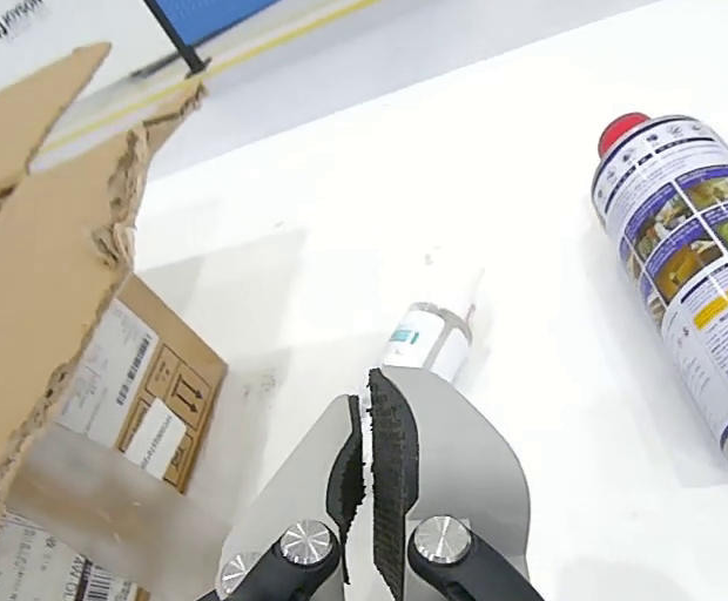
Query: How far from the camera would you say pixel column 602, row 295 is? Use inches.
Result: 12 in from the camera.
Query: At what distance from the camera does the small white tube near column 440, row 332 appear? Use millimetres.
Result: 293 mm from the camera.
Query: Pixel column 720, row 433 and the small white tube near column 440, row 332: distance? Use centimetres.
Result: Straight line: 14 cm.
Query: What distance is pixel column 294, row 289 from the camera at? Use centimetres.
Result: Around 42 cm.
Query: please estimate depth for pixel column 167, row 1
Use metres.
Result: Roughly 3.01 m.
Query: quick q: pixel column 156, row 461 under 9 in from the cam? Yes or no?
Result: no
